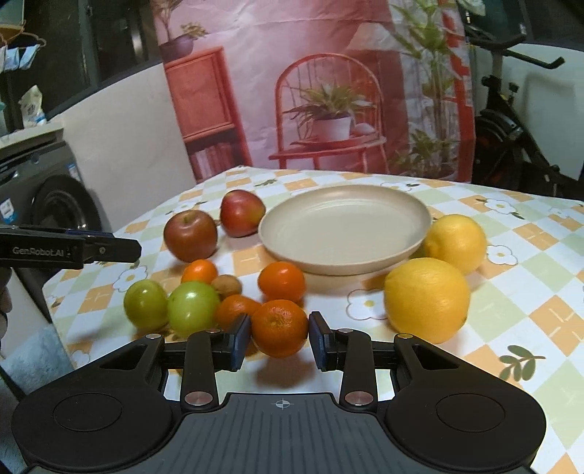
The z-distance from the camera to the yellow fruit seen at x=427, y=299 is 0.15 m.
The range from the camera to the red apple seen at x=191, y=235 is 0.30 m.
